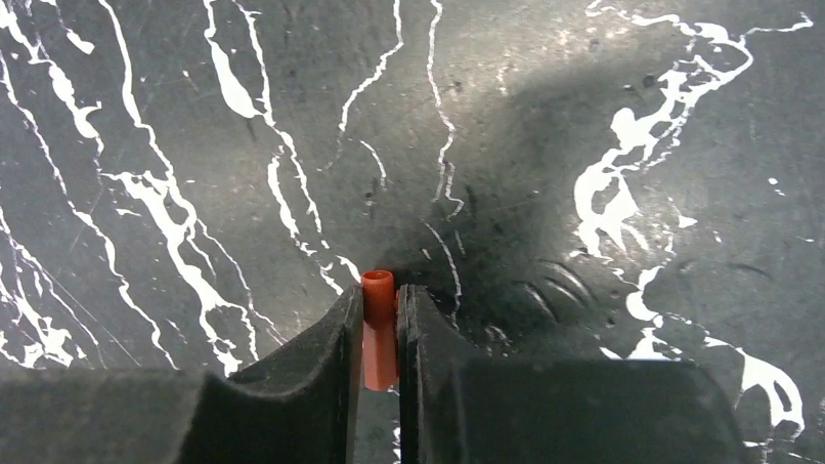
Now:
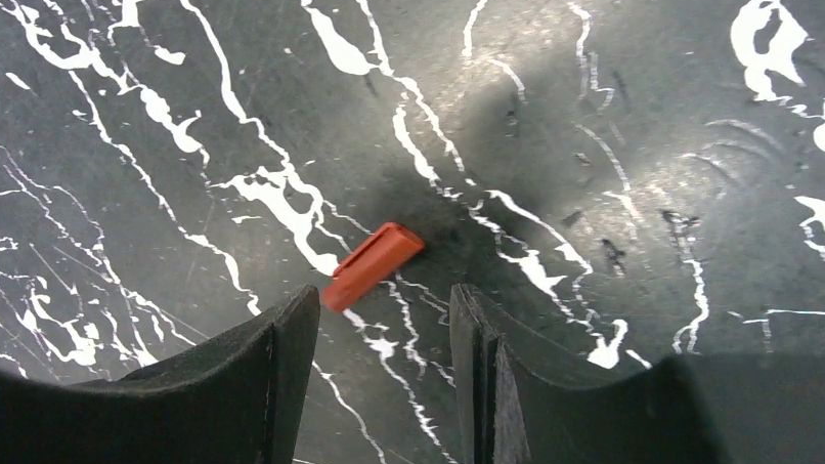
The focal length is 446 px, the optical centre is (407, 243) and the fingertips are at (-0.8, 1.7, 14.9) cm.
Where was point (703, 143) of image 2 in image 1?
[533, 276]
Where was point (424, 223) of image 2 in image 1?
[279, 267]
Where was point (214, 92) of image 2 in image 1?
[116, 90]
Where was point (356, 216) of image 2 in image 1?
[223, 242]
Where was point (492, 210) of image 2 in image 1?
[339, 275]
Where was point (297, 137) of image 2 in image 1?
[183, 155]
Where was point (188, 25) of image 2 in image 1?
[101, 20]
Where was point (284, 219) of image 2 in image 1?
[160, 224]
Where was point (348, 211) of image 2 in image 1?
[216, 235]
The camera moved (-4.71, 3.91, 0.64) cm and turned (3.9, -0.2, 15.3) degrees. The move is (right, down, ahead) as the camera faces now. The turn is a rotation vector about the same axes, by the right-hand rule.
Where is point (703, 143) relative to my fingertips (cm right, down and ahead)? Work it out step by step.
In image 1: (533, 276)
Lens distortion: small
Corrected for the turn = (533, 276) rotated by (-3.9, 0.2, -15.3) degrees = (544, 271)
Parallax in x = 544 - 703 = -159 px
Pixels from centre = 544 - 407 = 137 px
Depth = (focal length · move right - pixels from centre · move ahead) / parallax = (446 · (-4.71) - 137 · 0.64) / (-159) = (-2100.66 - 87.68) / (-159) = -2188.34 / (-159) = 13.8 cm
Right of the camera = (x - centre x) · depth / focal length = (703 - 407) · 13.8 / 446 = 9.2 cm
Down from the camera = (y - centre y) · depth / focal length = (143 - 243) · 13.8 / 446 = -3.1 cm
From the fingertips = (right, down, depth) - fingertips = (9.2, -3.1, 13.8) - (-0.8, 1.7, 14.9) = (10.0, -4.8, -1.1) cm
Between the fingers? no
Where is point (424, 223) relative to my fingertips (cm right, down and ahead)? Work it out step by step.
In image 1: (279, 267)
Lens distortion: small
Corrected for the turn = (279, 267) rotated by (-3.9, 0.2, -15.3) degrees = (295, 330)
Parallax in x = 295 - 424 = -129 px
Pixels from centre = 295 - 407 = -112 px
Depth = (focal length · move right - pixels from centre · move ahead) / parallax = (446 · (-4.71) - (-112) · 0.64) / (-129) = (-2100.66 - (-71.68)) / (-129) = -2028.98 / (-129) = 15.7 cm
Right of the camera = (x - centre x) · depth / focal length = (424 - 407) · 15.7 / 446 = 0.6 cm
Down from the camera = (y - centre y) · depth / focal length = (223 - 243) · 15.7 / 446 = -0.7 cm
From the fingertips = (right, down, depth) - fingertips = (0.6, -0.7, 15.7) - (-0.8, 1.7, 14.9) = (1.4, -2.4, 0.8) cm
Between the fingers? no
